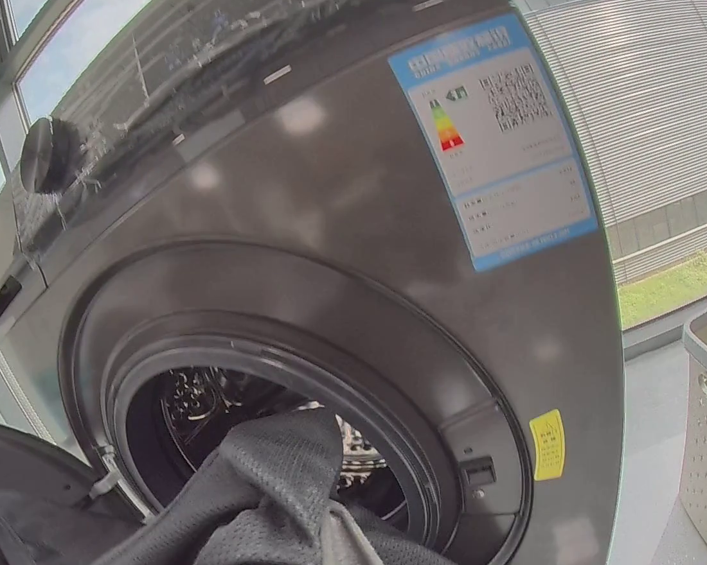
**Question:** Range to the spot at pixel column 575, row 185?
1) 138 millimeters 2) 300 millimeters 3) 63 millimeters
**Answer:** 1) 138 millimeters

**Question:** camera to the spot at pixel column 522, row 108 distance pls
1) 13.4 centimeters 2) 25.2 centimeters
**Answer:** 1) 13.4 centimeters

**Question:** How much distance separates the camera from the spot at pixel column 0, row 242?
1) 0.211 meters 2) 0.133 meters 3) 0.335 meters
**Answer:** 1) 0.211 meters

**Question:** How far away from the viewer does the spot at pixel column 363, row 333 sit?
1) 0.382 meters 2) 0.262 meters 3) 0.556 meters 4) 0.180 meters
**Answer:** 4) 0.180 meters

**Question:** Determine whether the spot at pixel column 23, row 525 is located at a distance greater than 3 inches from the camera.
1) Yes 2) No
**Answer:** 1) Yes

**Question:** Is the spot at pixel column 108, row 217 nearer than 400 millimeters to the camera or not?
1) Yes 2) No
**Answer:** 1) Yes

